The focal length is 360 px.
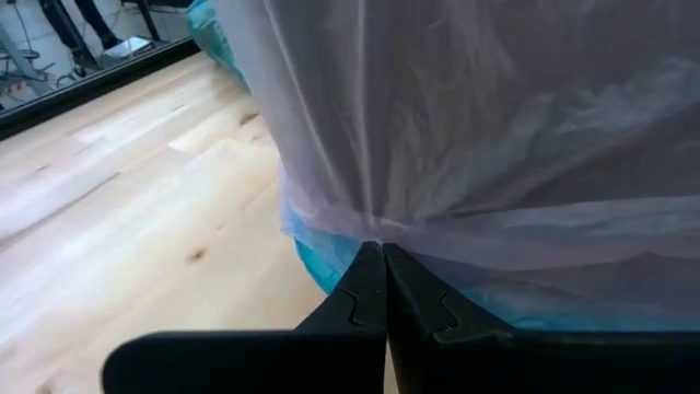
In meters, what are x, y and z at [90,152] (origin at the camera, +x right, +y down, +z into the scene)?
(-0.253, -0.046, 0.336)

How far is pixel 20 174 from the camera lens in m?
0.32

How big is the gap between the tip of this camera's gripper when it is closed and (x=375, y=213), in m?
0.02

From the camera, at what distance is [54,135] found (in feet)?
1.22

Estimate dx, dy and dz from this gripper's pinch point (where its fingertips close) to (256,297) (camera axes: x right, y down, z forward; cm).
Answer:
(-6.4, 3.5, 8.9)

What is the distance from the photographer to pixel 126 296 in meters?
0.21

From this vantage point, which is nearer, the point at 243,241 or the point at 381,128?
the point at 381,128

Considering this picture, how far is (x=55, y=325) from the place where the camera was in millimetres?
196

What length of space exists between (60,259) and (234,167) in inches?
5.21

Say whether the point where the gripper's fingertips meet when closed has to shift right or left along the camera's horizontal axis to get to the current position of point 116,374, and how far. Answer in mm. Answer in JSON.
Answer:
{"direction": "left", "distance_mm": 34}

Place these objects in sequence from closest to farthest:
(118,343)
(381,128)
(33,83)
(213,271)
(381,128)
(118,343)
(213,271)
(33,83)

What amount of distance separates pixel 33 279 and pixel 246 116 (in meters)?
0.22

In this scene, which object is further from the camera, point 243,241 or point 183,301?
point 243,241

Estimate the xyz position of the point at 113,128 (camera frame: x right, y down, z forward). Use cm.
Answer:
(-25.3, -7.6, 36.9)

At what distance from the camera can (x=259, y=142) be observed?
0.32m

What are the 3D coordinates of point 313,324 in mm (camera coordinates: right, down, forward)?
(-7, 21, 60)

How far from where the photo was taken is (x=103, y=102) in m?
0.42

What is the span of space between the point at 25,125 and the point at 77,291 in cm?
29.0

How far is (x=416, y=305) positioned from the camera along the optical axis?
0.224 feet

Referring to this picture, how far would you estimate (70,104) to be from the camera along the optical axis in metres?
0.41

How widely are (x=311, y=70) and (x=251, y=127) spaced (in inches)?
10.00

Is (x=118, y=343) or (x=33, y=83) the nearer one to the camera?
(x=118, y=343)

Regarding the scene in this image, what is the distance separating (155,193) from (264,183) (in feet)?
0.29

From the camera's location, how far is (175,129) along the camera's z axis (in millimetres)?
355

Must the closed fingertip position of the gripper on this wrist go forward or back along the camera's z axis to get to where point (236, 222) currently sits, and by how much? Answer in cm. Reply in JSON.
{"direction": "forward", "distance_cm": 13.6}

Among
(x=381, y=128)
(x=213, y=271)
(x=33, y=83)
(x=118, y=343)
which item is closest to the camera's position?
(x=381, y=128)

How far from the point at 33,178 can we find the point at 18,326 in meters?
0.17
